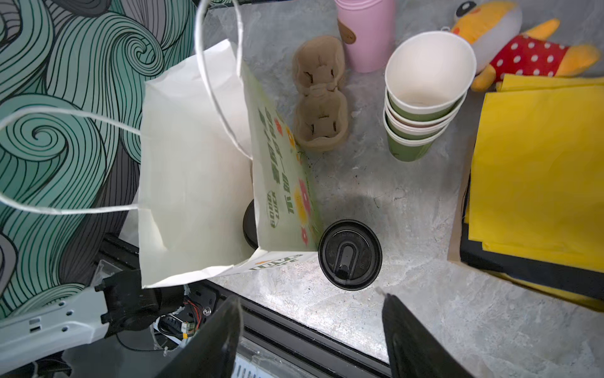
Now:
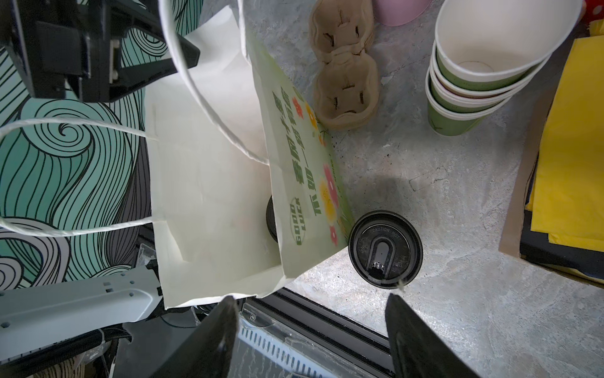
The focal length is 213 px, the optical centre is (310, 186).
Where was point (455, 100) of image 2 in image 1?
[405, 129]
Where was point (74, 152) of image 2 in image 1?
[43, 157]
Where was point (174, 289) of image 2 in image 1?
[153, 268]
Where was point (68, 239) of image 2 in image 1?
[17, 249]
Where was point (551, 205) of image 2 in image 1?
[482, 218]
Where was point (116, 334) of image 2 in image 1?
[53, 366]
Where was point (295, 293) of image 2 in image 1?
[266, 308]
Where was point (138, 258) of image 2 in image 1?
[95, 276]
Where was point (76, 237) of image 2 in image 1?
[26, 247]
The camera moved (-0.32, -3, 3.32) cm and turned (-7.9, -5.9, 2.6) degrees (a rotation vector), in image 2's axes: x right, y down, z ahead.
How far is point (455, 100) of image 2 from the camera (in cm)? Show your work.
In image 1: (405, 129)
Lens distortion: small, but non-square pixels can throw off triangulation
Estimated depth ≈ 20.7 cm
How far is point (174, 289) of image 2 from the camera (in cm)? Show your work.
In image 1: (153, 268)
Lens distortion: small, but non-square pixels can throw off triangulation
Estimated depth ≈ 17.5 cm
